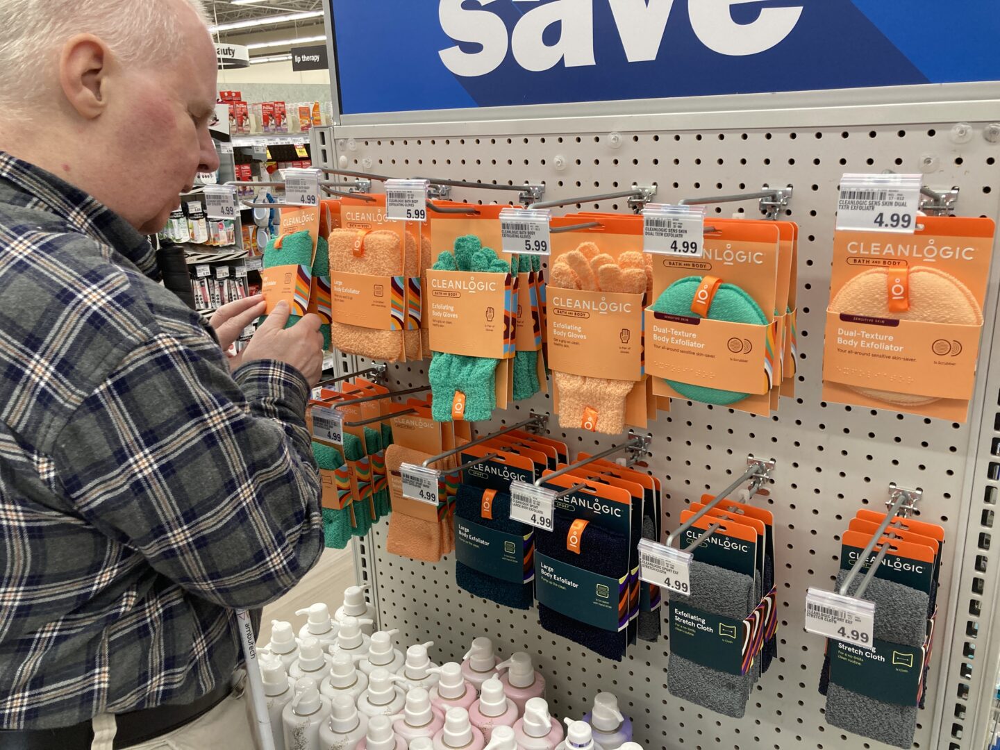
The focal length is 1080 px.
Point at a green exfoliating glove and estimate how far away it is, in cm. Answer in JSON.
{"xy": [461, 365], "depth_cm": 121.2}
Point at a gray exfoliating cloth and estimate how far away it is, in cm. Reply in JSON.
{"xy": [723, 604], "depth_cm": 109.1}
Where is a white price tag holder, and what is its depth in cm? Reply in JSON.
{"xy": [879, 202], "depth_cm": 90.7}
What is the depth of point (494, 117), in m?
1.293
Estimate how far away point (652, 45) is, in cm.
114.6
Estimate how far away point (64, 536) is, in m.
0.883
